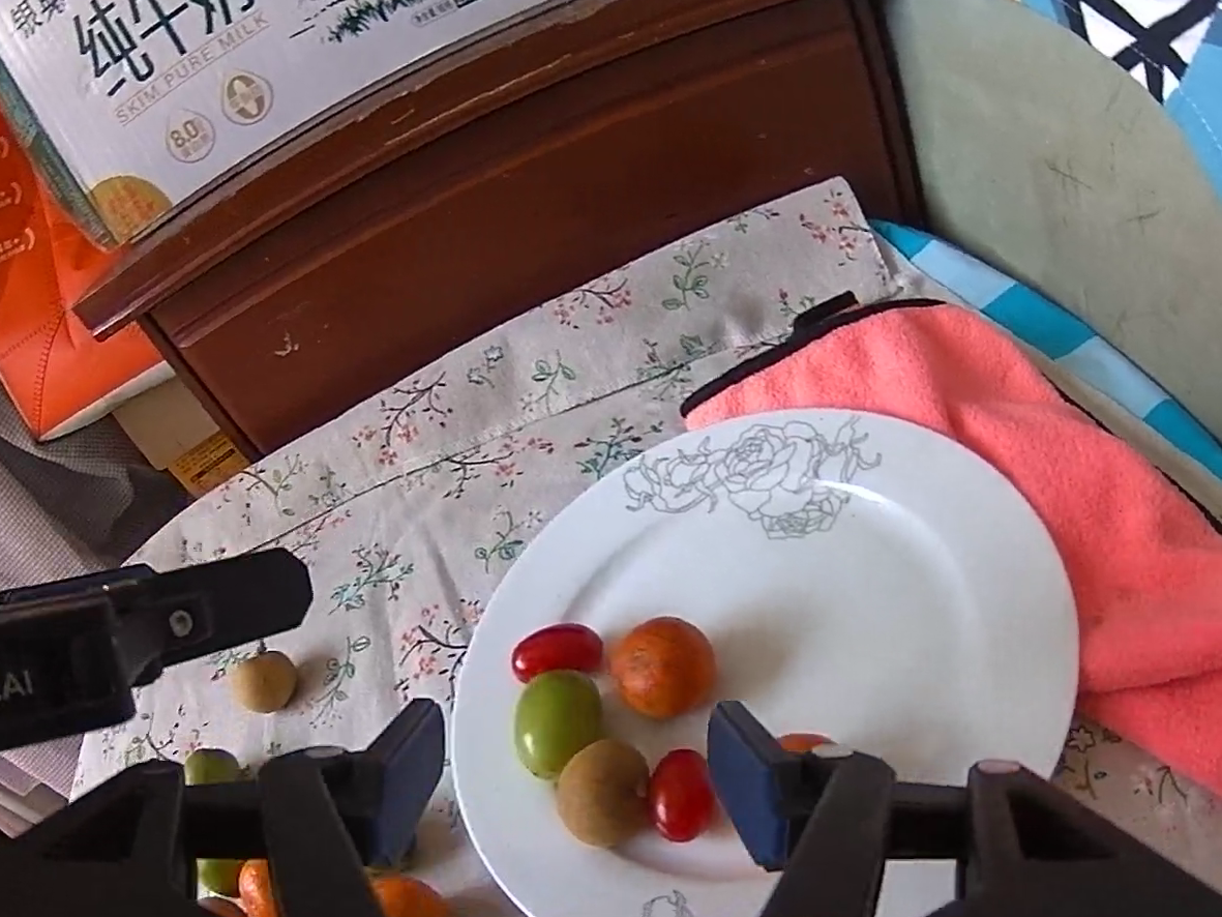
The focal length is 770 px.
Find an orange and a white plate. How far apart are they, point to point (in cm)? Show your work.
Orange: at (665, 659), depth ~ 22.2 cm
White plate: at (878, 593), depth ~ 22.9 cm
Gap across the image ~ 7.2 cm
Depth gap = 22.9 - 22.2 = 0.7 cm
Total distance = sqrt(gap across the image**2 + depth gap**2) = sqrt(7.2**2 + 0.7**2) = 7.2 cm
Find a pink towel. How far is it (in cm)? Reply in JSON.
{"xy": [1205, 663], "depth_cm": 14.7}
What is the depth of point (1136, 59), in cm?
17.2
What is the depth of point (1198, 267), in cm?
19.9
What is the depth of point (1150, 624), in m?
0.166
